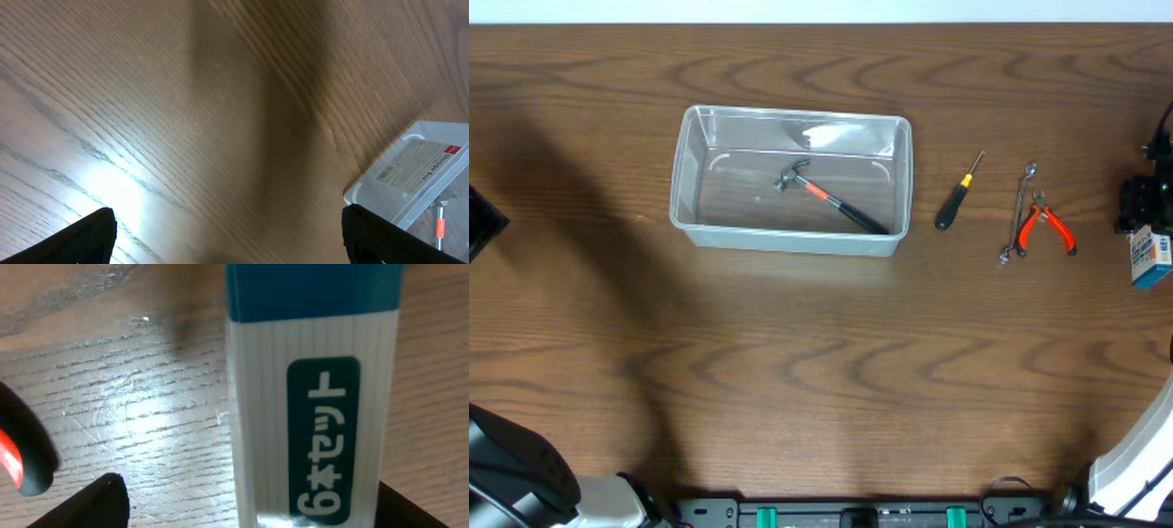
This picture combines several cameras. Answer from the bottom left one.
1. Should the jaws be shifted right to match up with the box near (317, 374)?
Yep.
